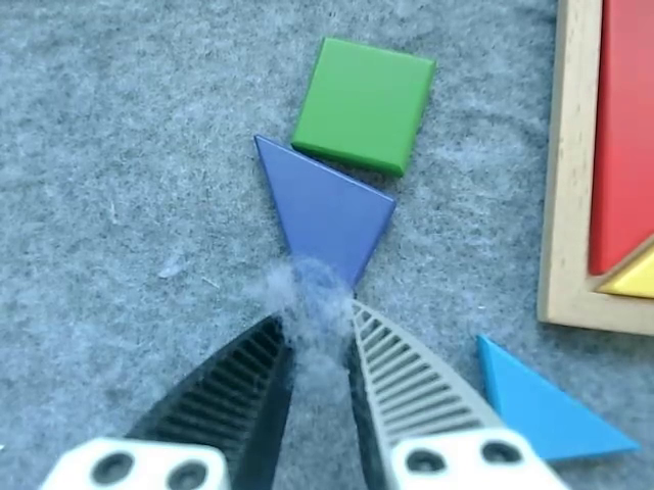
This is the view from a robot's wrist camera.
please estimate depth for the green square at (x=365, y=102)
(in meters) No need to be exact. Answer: The green square at (x=365, y=102) sits about 0.13 m away.
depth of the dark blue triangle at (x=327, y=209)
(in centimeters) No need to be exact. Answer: Depth: 13 cm.
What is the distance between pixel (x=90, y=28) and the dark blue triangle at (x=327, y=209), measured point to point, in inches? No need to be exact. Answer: 4 in
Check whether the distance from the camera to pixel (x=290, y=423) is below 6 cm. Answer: Nope.
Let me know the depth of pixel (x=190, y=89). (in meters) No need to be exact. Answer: Estimated at 0.15 m.
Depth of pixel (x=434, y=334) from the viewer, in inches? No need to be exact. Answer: The camera is 5 in from pixel (x=434, y=334).
